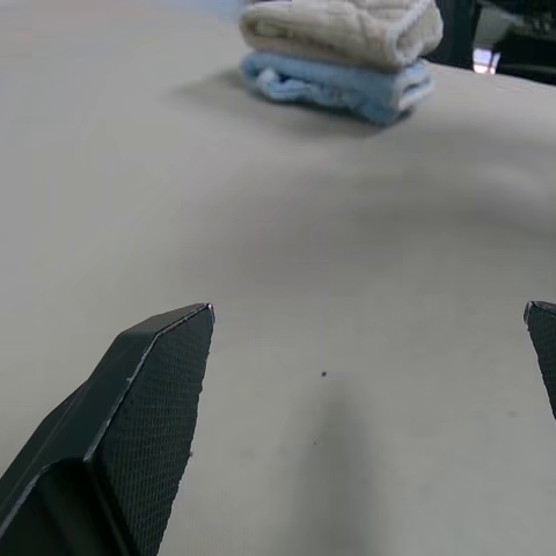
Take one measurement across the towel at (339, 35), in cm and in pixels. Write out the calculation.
Real span ≈ 17.3 cm
Endpoints: (242, 35), (441, 35)
Span in pixels = 441 - 242 = 199 px
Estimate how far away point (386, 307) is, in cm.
19.9
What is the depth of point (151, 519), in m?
0.07
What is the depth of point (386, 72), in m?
0.36
